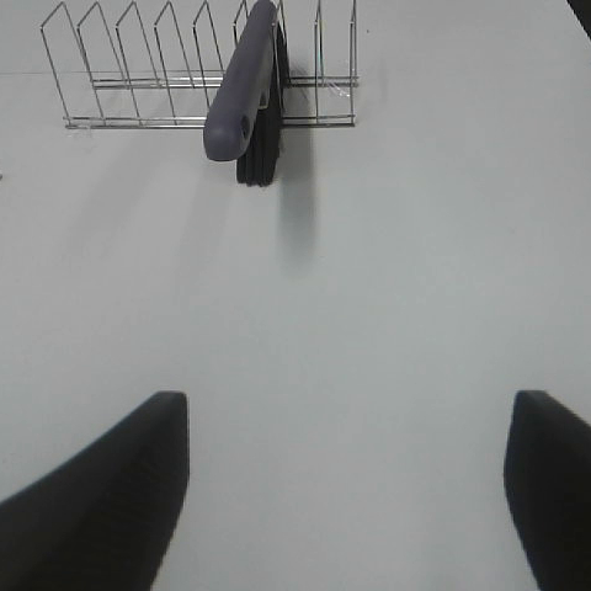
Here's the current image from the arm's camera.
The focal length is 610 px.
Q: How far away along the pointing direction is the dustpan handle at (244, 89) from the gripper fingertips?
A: Close to 36.1 cm.
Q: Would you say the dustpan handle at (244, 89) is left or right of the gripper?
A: The answer is left.
